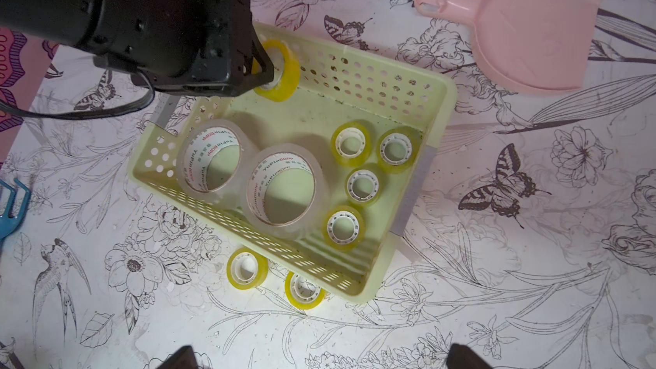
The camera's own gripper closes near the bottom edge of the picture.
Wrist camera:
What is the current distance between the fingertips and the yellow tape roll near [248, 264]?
25.5 cm.
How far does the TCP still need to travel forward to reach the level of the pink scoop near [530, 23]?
31.5 cm.
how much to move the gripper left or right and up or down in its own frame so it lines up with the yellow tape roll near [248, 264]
Left 9.6 cm, down 11.5 cm.
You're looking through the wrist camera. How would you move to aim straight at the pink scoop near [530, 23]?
Right 24.7 cm, up 13.7 cm.
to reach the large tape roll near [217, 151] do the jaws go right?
No.
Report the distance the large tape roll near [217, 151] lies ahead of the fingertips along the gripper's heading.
30.1 cm.
